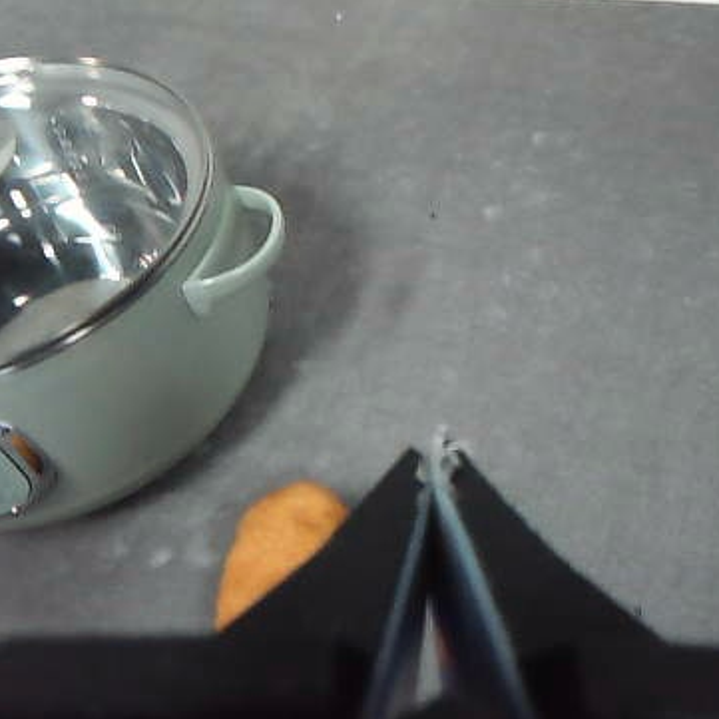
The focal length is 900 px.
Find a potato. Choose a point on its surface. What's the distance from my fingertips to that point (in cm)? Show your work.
Where the fingertips would meet: pixel (441, 467), depth ≈ 13.4 cm
Potato: pixel (277, 548), depth ≈ 40.1 cm
Ahead = object depth − fingertip depth = 40.1 − 13.4 = 26.7 cm
Right of the fingertips ≈ -7.3 cm
Down from the fingertips ≈ 8.8 cm
Total distance = √(ahead² + right² + down²) = √(26.7² + (-7.3)² + 8.8²) = 29.0 cm
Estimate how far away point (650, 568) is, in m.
0.436
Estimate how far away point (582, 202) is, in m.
0.607
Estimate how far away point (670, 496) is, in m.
0.460
